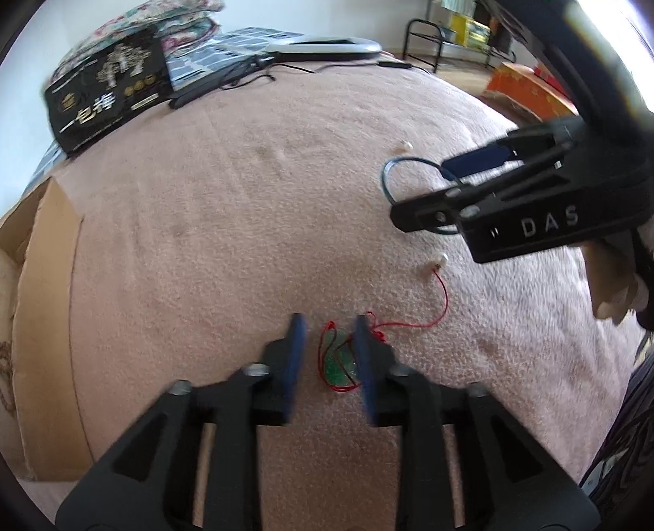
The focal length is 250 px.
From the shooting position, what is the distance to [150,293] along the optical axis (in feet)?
0.441

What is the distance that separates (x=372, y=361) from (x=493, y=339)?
9.1 centimetres

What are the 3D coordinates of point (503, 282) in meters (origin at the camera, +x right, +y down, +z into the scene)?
(0.120, 0.013, 0.143)

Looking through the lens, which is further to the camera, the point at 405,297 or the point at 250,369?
the point at 405,297

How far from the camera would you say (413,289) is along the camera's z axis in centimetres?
14.0

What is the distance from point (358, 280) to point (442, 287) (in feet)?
0.170

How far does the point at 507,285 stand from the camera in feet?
0.464

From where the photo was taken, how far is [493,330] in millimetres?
127

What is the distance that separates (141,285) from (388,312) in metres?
0.158

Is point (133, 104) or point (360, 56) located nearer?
point (133, 104)

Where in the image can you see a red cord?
(344, 388)

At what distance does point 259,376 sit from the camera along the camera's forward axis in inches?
2.85

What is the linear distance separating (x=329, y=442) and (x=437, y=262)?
0.391 feet

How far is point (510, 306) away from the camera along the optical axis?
0.439ft

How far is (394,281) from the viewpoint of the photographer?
14.2 centimetres

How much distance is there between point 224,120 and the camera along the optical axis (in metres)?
0.239

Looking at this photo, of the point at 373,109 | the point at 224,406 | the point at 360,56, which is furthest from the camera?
the point at 360,56

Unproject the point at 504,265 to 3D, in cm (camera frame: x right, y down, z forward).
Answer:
(12.7, 0.1, 14.9)
